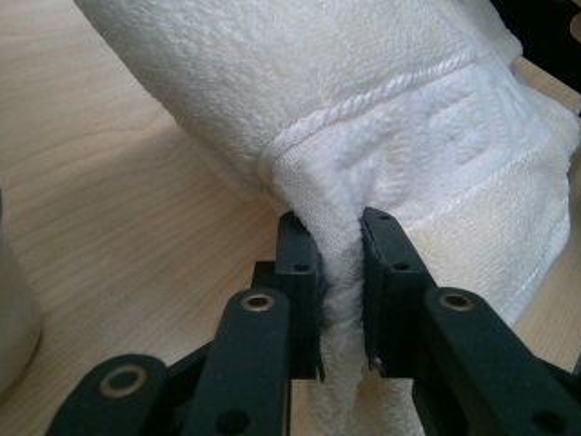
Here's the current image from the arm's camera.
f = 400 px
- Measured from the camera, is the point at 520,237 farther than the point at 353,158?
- yes
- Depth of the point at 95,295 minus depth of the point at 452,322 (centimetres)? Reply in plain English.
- The depth offset of the point at 95,295 relative to the point at 452,322 is 10.2 centimeters.
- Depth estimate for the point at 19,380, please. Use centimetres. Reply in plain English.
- Along the camera's viewing axis, the point at 19,380 is 14.3 centimeters out.
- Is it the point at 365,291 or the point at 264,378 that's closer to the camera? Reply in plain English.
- In the comparison between the point at 365,291 and the point at 264,378, the closer to the camera is the point at 264,378.
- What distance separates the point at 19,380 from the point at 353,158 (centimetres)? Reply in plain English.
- The actual distance between the point at 19,380 and the point at 353,158 is close to 14.2 centimeters.
